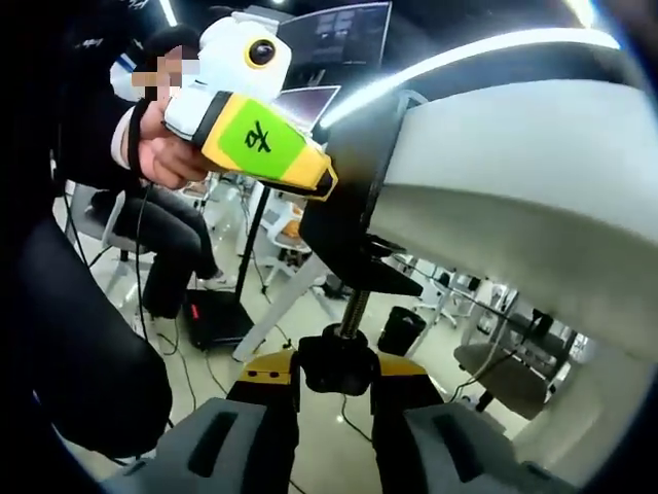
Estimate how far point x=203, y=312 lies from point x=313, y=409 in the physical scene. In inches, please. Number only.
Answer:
25.6
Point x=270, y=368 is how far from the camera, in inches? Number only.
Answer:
3.3
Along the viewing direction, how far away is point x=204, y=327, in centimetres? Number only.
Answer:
75.7
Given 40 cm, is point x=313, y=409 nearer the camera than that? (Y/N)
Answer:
N
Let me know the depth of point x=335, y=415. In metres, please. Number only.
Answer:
0.670
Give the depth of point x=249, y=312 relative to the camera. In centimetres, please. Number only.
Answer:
114.1
